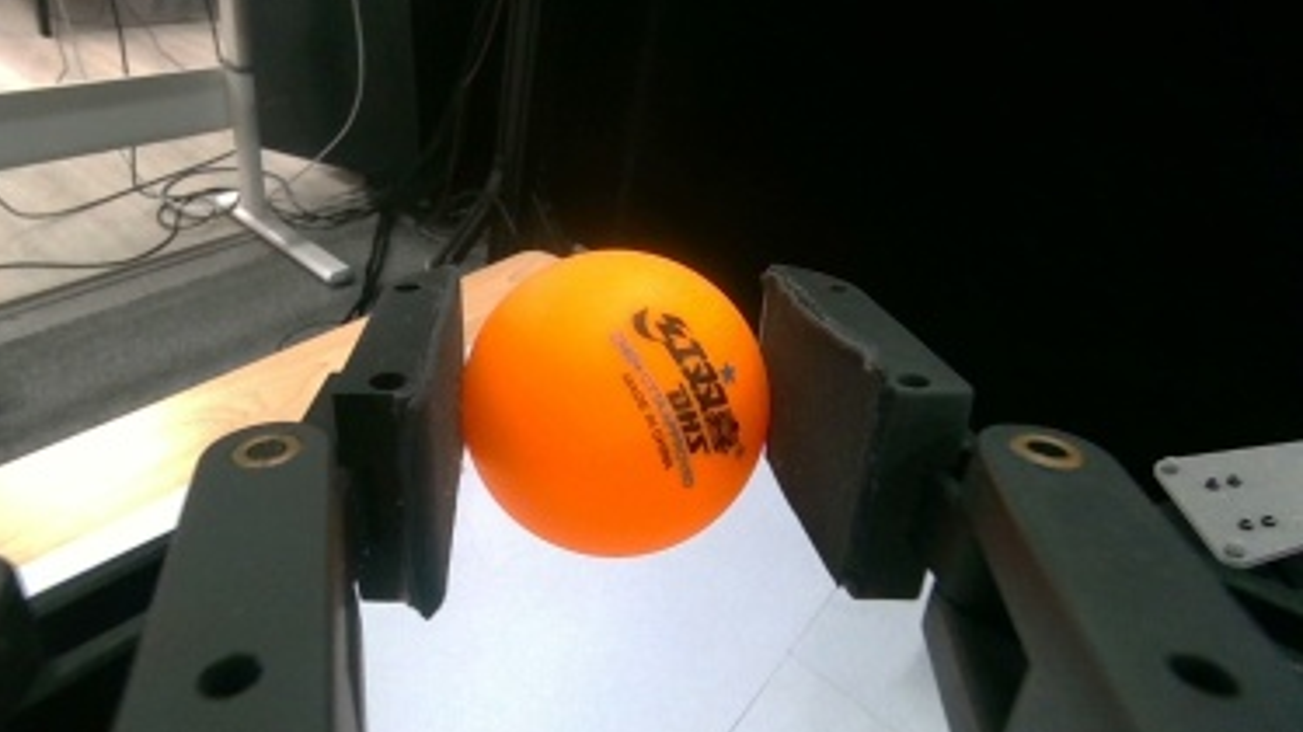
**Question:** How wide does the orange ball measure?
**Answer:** 0.044 meters.

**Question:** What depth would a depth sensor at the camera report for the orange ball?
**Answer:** 0.099 meters.

